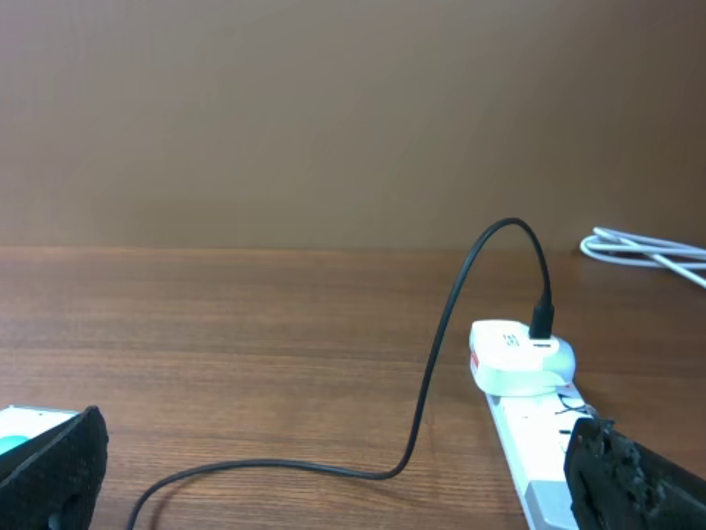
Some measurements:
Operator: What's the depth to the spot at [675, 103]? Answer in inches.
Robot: ~22.9 in
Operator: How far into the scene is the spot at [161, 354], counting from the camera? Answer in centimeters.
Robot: ~42.9 cm
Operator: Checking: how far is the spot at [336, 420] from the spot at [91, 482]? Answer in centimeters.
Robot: ~28.4 cm
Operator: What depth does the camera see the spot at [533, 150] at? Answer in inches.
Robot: ~23.7 in
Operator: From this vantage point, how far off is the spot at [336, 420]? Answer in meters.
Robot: ~0.359 m
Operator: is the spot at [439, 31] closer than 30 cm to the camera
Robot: no
